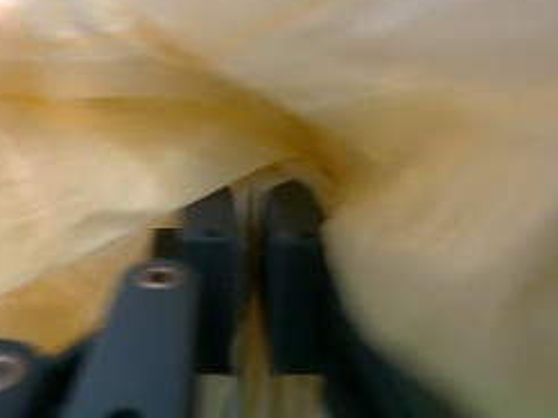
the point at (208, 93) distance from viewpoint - 10.3cm
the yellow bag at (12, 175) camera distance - 10.5cm
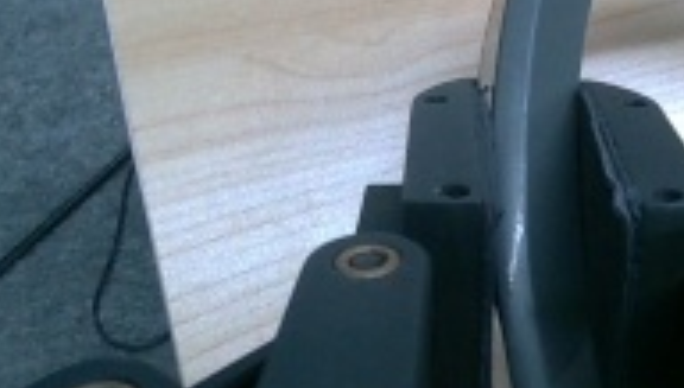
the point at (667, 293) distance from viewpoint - 7.7cm
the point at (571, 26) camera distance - 10.1cm
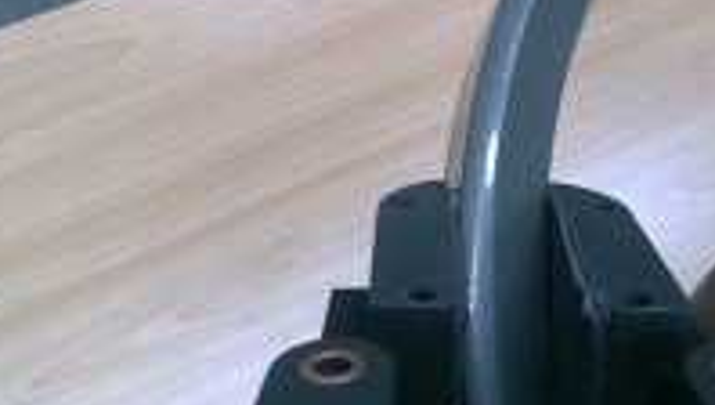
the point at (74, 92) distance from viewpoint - 46.2cm
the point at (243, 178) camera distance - 44.3cm
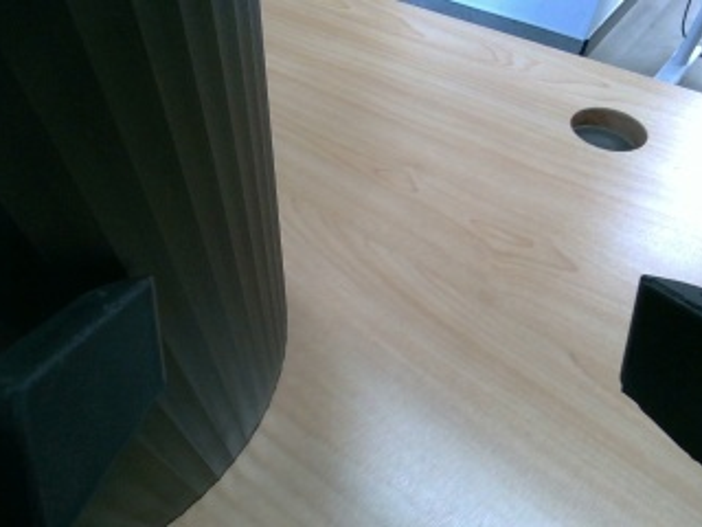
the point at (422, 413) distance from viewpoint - 20.4cm
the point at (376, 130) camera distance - 32.3cm
